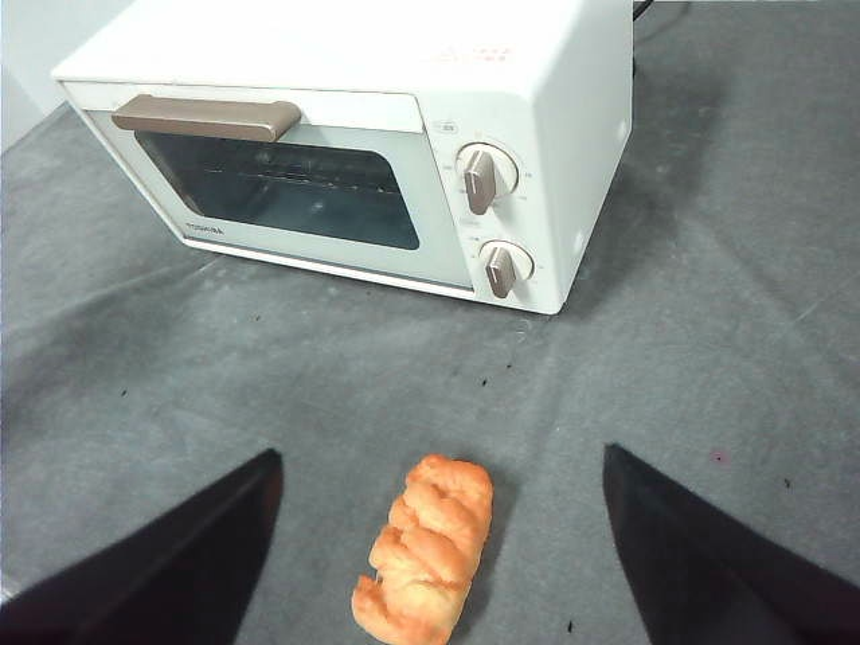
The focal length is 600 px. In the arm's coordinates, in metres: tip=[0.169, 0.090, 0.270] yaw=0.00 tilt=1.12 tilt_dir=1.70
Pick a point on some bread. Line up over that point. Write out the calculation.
Bread: at (423, 544)
Where the gripper would land: below the image
Error right in the image ≈ -0.066 m
Error up in the image ≈ 0.071 m
Image right, in the arm's axes = (cos(yaw), sin(yaw)) = (cos(0.00), sin(0.00)) = (1.000, 0.000)
Image up, in the arm's axes = (-sin(yaw), cos(yaw)) = (0.000, 1.000)
Move = error right × image right + error up × image up = -0.066 × (1.000, 0.000) + 0.071 × (0.000, 1.000) = (-0.066, 0.071) m
Goal = tip + move = (0.169, 0.090) + (-0.066, 0.071) = (0.103, 0.161) m
Distance to move = √((-0.066)² + 0.071²) = 0.097 m
Lined up already (within 0.02 m)? 0.097 ≥ 0.02, so no
